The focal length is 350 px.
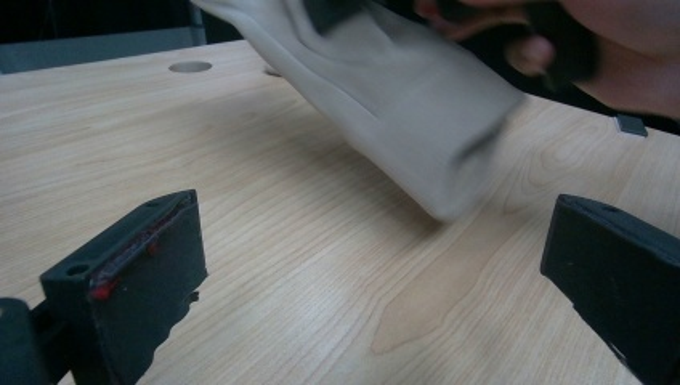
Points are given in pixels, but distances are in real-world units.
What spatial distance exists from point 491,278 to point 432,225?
45mm

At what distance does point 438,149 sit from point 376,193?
2.67 inches

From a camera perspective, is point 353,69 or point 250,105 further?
point 250,105

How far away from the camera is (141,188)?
0.217m

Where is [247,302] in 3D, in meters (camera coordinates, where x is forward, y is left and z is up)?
(0.153, 0.041, -0.048)

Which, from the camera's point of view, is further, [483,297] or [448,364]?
[483,297]

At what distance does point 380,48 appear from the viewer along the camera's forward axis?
185 mm

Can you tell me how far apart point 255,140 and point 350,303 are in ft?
0.557

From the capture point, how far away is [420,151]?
0.566 feet

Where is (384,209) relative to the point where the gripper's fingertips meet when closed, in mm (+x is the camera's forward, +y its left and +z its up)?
(101, -17, -3)

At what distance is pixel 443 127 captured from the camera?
170 mm

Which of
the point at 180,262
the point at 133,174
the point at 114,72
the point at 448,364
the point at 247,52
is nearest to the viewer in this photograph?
the point at 180,262

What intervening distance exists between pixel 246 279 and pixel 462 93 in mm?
141

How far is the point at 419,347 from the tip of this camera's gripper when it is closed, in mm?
65

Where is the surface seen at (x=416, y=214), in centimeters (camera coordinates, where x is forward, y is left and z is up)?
(21.3, -4.6, -1.3)

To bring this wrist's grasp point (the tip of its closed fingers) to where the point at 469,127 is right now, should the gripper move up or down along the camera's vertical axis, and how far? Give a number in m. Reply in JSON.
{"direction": "up", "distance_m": 0.039}

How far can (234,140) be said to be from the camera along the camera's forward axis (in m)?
0.277

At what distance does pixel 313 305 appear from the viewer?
154 millimetres

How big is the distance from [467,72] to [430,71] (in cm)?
1.9

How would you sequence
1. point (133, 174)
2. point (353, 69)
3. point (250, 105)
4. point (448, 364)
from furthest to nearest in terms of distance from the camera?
1. point (250, 105)
2. point (133, 174)
3. point (353, 69)
4. point (448, 364)

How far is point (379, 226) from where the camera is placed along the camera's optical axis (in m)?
0.201

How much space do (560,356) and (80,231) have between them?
235 millimetres

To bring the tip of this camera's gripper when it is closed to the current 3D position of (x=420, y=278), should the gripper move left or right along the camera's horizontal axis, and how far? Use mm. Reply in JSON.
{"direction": "right", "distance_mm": 30}

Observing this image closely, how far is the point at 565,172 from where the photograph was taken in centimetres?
25.9

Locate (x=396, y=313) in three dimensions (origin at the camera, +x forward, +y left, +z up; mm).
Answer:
(153, -25, -53)

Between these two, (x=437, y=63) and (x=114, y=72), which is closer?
(x=437, y=63)

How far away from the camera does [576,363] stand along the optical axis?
0.139 m
